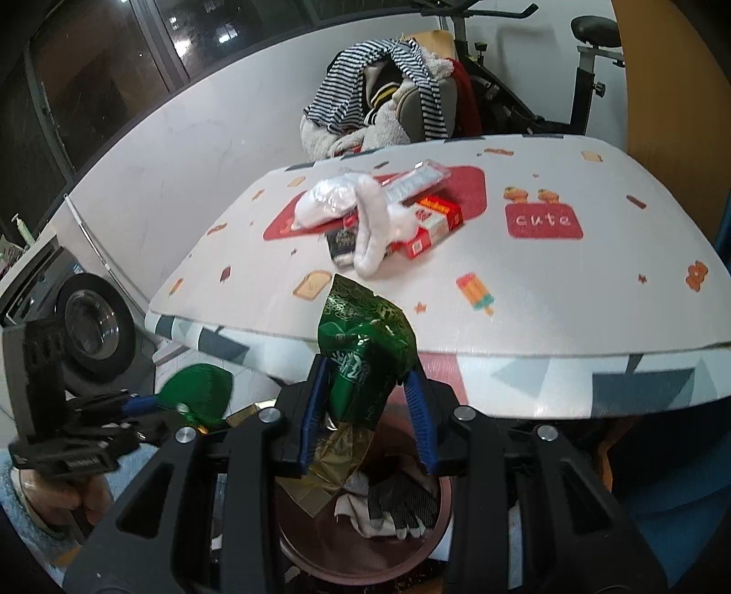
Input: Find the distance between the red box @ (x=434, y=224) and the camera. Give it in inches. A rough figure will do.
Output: 12
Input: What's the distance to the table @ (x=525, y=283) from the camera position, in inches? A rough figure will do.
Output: 9
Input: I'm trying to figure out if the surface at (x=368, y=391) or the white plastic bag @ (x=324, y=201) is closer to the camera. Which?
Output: surface at (x=368, y=391)
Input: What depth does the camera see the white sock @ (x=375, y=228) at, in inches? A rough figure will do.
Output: 10
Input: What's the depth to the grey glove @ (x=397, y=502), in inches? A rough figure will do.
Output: 16
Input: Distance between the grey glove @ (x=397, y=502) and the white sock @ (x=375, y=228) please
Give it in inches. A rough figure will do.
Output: 18
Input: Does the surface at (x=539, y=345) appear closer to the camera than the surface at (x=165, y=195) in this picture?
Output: Yes.
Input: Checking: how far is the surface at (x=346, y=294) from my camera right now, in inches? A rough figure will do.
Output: 5
